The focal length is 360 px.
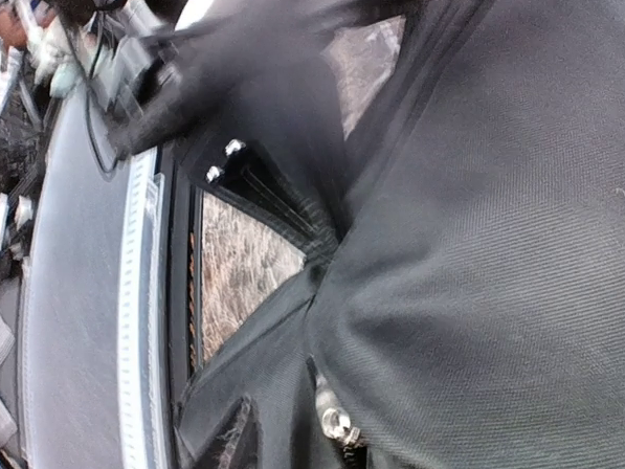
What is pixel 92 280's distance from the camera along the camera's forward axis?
14.63 inches

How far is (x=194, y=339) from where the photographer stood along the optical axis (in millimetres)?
268

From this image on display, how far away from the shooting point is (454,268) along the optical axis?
0.09 meters

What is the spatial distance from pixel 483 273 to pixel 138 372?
31.6 cm

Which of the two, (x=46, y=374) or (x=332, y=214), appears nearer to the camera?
(x=332, y=214)

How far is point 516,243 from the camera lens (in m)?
0.08

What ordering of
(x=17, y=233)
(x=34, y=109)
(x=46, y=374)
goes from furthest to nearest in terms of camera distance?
(x=34, y=109), (x=17, y=233), (x=46, y=374)

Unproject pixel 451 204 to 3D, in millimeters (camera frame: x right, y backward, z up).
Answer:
(42, -104, 9)

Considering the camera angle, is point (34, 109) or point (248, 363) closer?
point (248, 363)

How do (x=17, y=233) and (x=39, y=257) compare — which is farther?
(x=17, y=233)

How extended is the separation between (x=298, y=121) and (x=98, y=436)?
403 millimetres

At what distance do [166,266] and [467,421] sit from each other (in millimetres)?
292

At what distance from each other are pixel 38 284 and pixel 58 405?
0.720 feet

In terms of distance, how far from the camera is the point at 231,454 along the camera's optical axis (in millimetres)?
64

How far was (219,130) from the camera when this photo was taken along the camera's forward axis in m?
0.12

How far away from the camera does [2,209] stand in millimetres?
690

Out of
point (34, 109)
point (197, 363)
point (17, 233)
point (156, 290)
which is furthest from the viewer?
point (34, 109)

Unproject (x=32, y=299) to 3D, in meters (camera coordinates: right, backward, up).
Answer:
(-0.485, -0.485, -0.115)

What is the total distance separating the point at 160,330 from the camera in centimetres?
28.9

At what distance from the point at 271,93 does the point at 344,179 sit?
0.145ft

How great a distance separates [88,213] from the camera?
419 millimetres

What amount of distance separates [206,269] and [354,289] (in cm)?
19.2

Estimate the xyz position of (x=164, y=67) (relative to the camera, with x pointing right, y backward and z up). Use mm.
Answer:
(-43, -90, 48)
